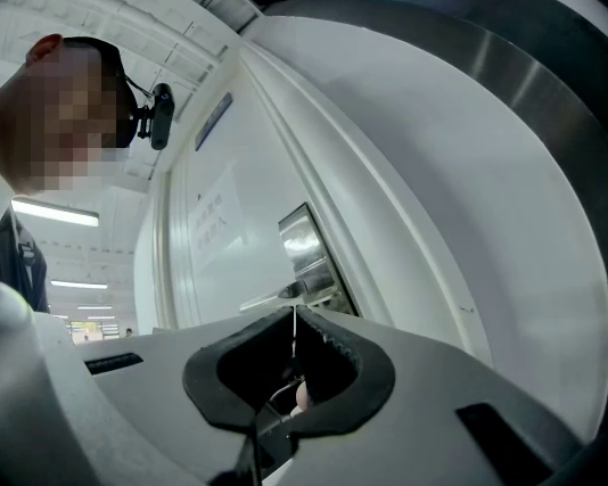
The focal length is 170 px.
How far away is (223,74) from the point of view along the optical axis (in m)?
0.542

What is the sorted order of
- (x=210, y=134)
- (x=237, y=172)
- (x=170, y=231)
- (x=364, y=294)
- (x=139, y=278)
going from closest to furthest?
(x=364, y=294)
(x=237, y=172)
(x=210, y=134)
(x=170, y=231)
(x=139, y=278)

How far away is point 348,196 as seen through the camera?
202mm

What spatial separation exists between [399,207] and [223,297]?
1.367ft

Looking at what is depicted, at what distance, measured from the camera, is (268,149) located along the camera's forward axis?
34.6 centimetres

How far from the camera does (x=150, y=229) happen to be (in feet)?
2.444

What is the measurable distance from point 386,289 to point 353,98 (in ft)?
0.905

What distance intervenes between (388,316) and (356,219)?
11.6cm

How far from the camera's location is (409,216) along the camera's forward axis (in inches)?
6.03

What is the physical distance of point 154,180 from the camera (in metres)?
0.934

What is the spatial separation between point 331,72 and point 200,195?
53.2 centimetres

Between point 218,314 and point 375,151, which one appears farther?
point 218,314

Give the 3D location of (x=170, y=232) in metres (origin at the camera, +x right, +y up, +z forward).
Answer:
(-0.646, 0.036, 0.692)

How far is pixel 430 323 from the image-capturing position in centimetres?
14.4

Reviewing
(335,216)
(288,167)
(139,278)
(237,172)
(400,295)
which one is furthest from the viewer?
(139,278)

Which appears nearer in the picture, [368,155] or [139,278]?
[368,155]

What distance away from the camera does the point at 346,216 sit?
0.679ft

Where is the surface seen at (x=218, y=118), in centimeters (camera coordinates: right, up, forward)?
(-33.3, 48.3, 52.0)

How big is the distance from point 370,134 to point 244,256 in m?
0.327

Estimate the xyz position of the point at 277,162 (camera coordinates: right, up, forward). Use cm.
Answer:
(-5.4, 16.7, 32.7)

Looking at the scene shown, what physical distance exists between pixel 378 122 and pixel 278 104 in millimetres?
221

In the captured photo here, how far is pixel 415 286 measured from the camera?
155mm

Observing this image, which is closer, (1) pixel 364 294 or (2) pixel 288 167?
(1) pixel 364 294
